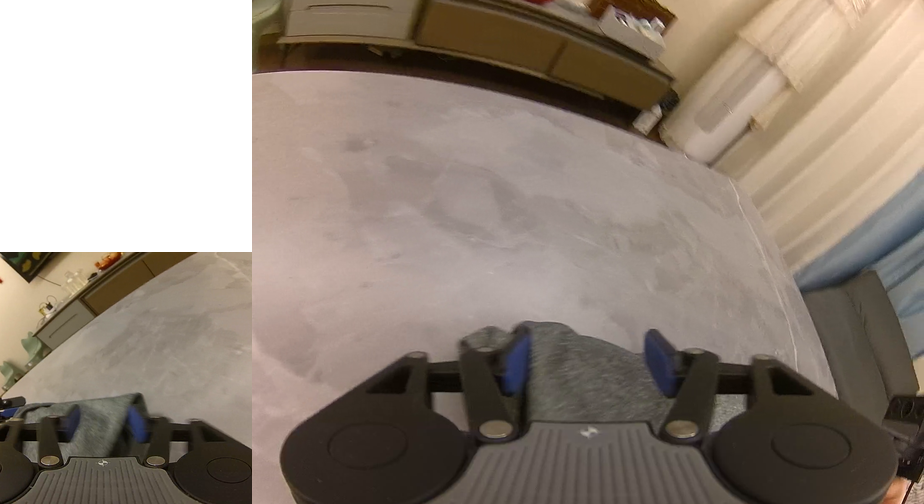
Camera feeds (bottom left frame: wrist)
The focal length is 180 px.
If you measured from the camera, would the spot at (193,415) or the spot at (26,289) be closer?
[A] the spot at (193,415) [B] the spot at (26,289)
A
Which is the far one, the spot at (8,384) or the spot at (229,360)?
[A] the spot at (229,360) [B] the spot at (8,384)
B
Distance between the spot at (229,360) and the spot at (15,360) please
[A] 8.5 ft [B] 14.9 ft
A
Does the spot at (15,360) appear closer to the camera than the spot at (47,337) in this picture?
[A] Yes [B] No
B
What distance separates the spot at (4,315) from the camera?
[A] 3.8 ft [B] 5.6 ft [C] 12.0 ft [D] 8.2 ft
B
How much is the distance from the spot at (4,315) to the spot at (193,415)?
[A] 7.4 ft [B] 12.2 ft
A
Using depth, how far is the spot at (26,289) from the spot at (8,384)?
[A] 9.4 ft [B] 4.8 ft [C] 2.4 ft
B
